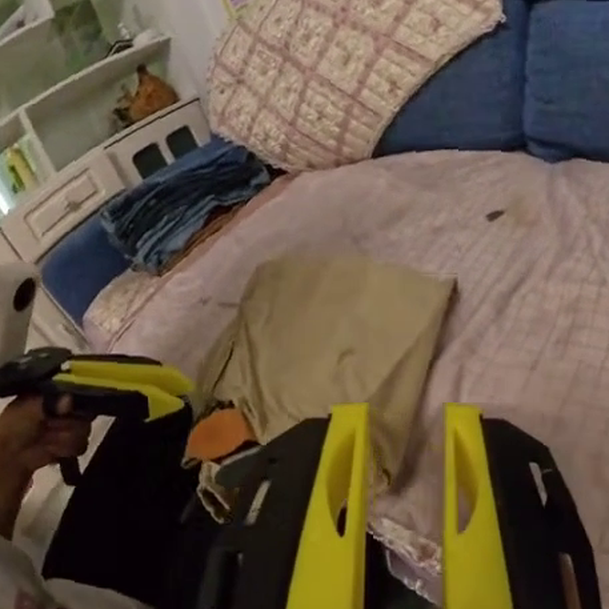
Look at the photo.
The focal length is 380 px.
farther-by the point at (303, 392) vs the point at (507, 407)	0.11 m
depth of the point at (524, 136)	0.74 m
more remote of the point at (321, 297) and the point at (131, 240)	the point at (131, 240)
measured distance the point at (280, 281) to the point at (411, 252)	0.20 m
